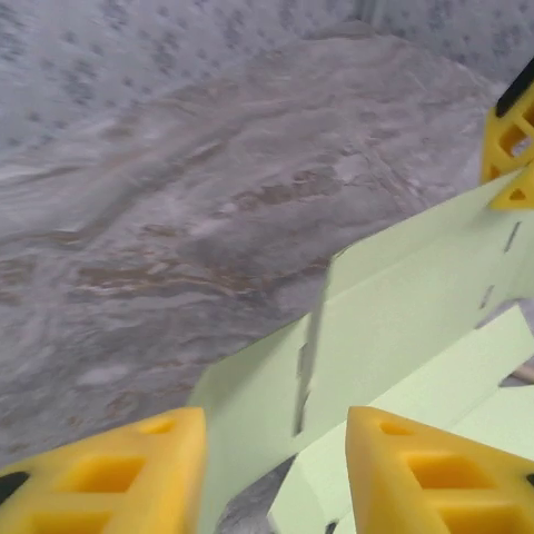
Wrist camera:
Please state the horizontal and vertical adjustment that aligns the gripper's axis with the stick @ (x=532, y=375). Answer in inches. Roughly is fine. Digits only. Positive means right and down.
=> (8, 6)
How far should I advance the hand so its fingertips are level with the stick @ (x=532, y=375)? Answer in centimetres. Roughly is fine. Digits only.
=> 19
